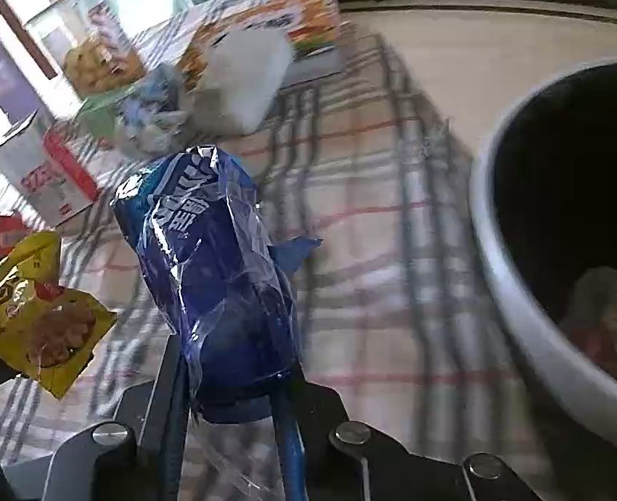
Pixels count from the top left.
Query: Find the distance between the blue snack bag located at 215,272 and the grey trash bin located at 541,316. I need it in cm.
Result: About 9.8 cm apart.
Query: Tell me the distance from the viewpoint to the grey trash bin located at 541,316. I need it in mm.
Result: I'd say 123 mm.
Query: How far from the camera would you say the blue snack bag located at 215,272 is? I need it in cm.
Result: The camera is 10.8 cm from the blue snack bag located at 215,272.
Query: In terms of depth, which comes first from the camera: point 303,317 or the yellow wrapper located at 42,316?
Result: The closer one is the yellow wrapper located at 42,316.
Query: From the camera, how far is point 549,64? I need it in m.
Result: The camera is 1.072 m from point 549,64.
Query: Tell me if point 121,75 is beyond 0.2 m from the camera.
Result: Yes
